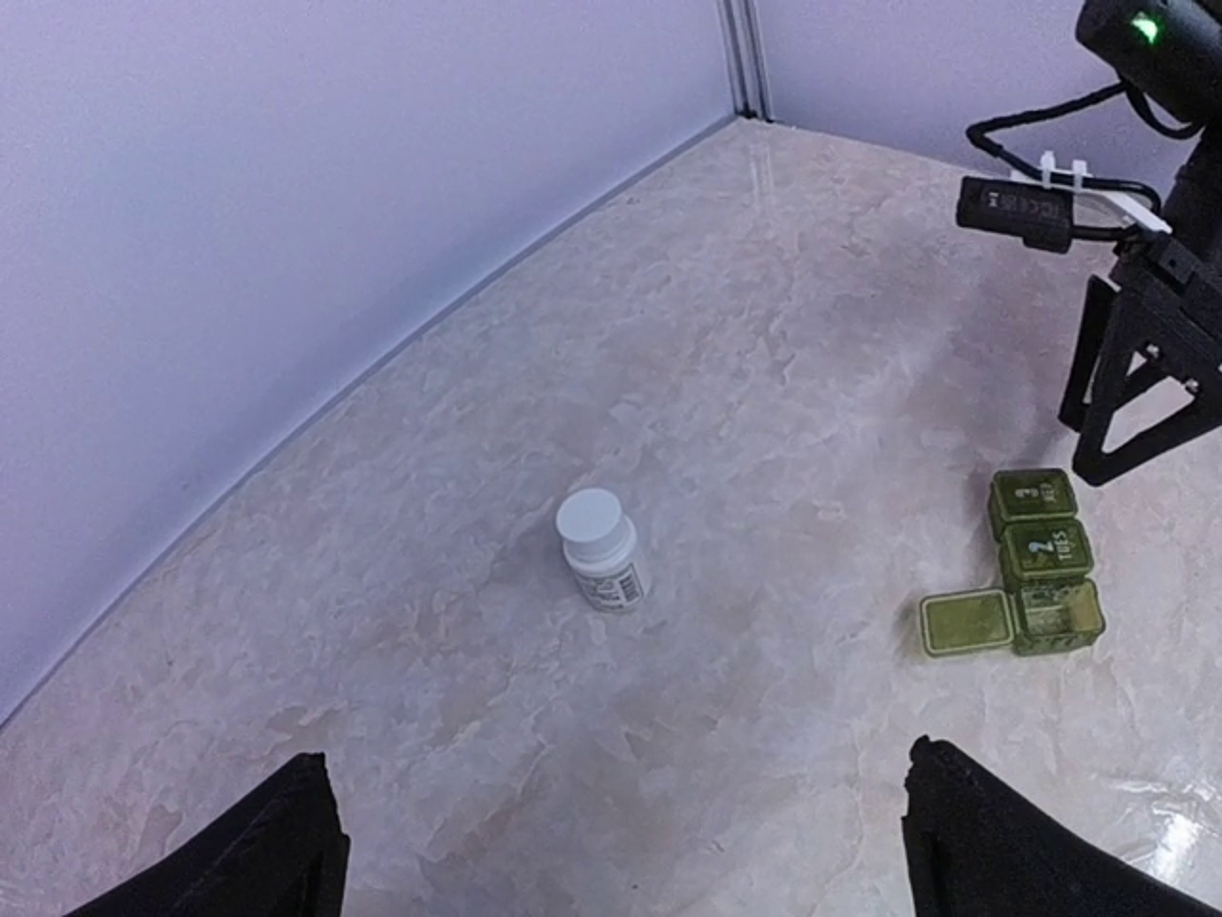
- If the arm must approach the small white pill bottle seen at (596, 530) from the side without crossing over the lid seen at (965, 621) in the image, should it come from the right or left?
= left
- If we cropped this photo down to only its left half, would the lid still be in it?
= no
